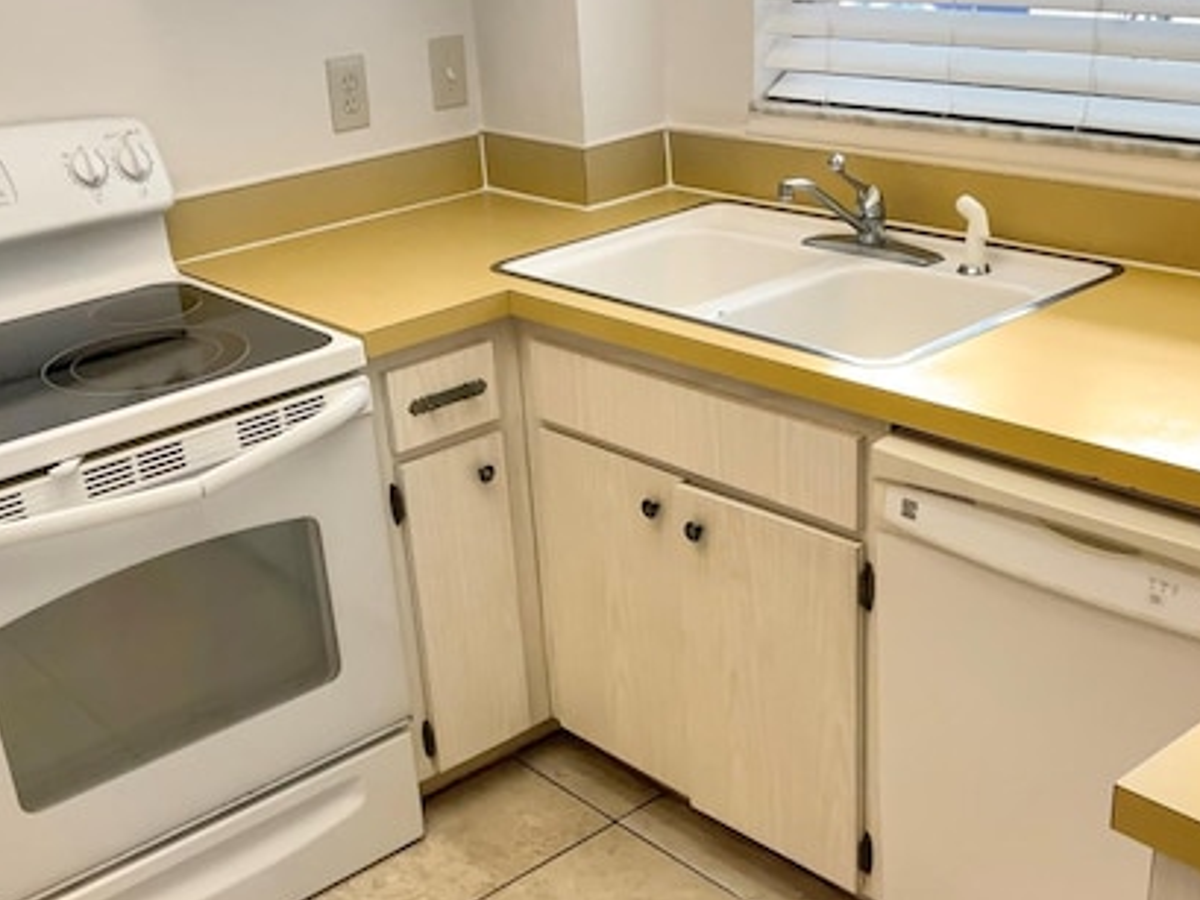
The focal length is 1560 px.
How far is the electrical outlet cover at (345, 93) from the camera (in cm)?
260.9
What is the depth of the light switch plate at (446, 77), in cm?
271.5
